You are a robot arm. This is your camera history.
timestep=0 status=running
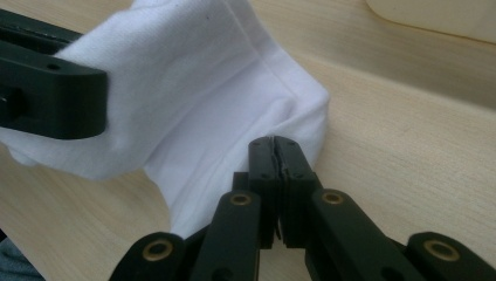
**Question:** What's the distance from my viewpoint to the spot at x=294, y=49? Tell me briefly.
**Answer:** 5.8 inches from the camera.

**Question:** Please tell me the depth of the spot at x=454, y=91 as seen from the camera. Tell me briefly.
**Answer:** Looks like 4.7 inches.

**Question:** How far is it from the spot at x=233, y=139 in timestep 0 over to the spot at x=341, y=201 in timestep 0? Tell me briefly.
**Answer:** roughly 2.1 inches

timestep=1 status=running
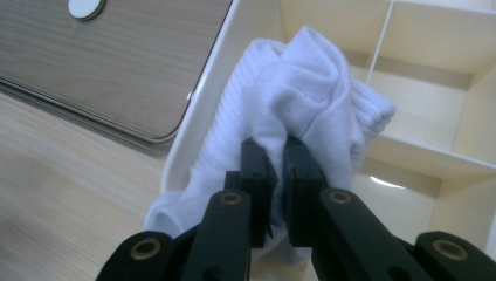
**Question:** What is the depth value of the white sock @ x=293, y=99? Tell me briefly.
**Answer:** Depth: 3.6 inches.

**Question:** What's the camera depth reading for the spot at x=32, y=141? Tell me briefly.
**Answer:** Around 8.5 inches.

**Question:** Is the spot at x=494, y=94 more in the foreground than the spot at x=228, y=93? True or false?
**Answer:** False

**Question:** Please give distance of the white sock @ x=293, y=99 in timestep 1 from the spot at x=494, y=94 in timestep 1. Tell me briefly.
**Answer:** I'd say 4.2 inches.

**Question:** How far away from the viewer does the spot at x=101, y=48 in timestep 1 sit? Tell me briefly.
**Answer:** Estimated at 8.5 inches.

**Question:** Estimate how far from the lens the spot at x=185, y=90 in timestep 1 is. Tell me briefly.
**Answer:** 7.5 inches or so.

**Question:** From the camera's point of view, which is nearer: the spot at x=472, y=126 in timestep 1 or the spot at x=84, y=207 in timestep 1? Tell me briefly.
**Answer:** The spot at x=472, y=126 in timestep 1 is in front.

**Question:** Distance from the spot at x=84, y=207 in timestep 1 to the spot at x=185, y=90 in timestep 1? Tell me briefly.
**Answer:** 4.7 inches

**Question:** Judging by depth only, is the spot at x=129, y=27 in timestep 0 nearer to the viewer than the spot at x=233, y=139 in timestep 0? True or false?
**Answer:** True

